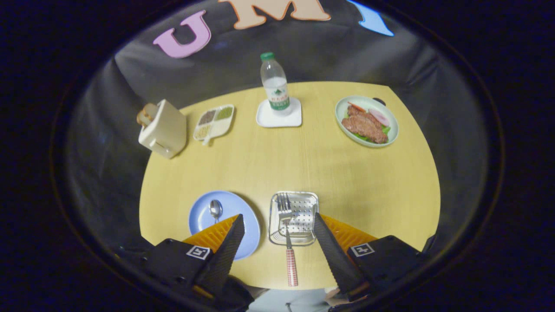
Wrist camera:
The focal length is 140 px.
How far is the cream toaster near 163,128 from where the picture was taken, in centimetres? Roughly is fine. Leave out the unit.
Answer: 34
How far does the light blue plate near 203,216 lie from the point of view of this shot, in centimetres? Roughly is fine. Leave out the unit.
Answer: 32
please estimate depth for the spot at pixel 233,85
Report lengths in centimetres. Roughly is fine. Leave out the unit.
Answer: 56
